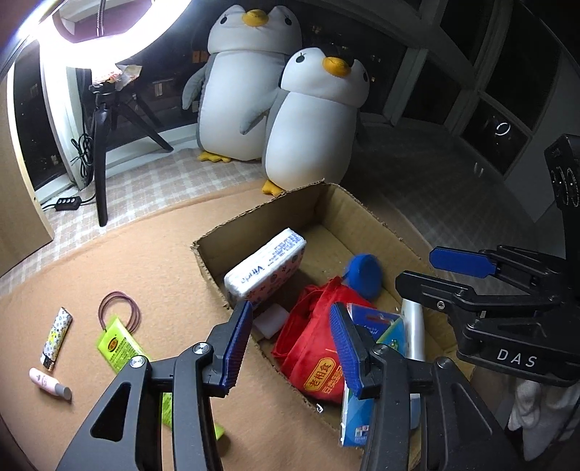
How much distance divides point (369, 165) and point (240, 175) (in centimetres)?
26.3

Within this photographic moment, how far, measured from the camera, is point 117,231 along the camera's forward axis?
0.23 m

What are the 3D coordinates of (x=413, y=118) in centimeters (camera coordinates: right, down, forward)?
(54.7, -57.3, 76.6)

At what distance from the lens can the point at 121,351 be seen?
14.6 centimetres

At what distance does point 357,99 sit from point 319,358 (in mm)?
265

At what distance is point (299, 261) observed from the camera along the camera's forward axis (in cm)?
20.6

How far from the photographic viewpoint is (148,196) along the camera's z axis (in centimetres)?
27.6

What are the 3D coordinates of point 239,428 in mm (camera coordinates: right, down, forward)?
(-45, 157, 142)

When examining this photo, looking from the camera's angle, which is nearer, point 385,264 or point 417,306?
point 417,306

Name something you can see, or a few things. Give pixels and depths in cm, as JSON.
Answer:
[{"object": "red fabric bag", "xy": [312, 341], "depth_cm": 16.5}]

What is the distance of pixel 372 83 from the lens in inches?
20.45

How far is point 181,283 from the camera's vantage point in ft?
0.69

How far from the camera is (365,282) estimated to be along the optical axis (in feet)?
0.71

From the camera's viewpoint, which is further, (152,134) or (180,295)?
(152,134)

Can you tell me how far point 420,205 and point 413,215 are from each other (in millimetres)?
48

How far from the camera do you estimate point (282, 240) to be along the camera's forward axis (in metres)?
0.19

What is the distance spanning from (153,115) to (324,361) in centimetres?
47.9
